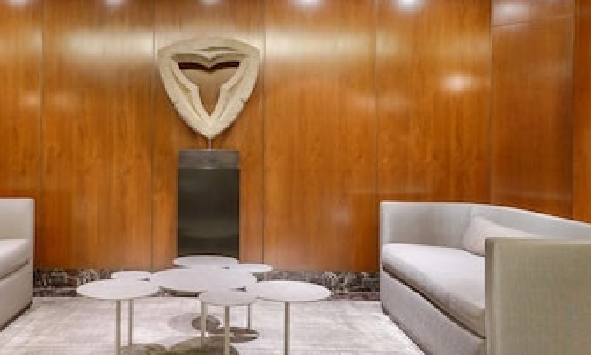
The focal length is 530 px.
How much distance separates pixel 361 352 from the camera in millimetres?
3634

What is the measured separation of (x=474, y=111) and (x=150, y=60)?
3.02 metres

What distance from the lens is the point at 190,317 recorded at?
411 cm

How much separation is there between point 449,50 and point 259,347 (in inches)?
126

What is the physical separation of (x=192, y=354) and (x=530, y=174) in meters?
3.32

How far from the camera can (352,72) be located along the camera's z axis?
16.4ft

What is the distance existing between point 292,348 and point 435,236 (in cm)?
174

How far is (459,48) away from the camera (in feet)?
16.8

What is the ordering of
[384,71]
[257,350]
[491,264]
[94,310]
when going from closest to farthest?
[491,264]
[257,350]
[94,310]
[384,71]

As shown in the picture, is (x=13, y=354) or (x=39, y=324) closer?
(x=13, y=354)

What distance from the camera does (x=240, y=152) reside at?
488cm

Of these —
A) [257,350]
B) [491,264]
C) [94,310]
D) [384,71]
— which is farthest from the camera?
[384,71]

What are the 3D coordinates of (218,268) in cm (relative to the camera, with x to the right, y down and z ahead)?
(-57, 65, 385)

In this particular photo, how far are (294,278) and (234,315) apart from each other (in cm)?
94

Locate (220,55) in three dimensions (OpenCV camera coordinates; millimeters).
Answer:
(-694, -1121, 4710)

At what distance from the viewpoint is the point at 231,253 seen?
4801mm

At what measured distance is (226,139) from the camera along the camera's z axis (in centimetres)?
486

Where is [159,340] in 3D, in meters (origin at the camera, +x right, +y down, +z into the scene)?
(-0.94, 1.10, 3.59)

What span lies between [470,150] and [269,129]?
6.06ft

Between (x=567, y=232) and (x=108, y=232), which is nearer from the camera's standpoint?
(x=567, y=232)

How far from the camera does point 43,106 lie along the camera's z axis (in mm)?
4548

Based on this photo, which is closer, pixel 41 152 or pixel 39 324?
pixel 39 324

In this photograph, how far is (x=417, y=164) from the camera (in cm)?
514
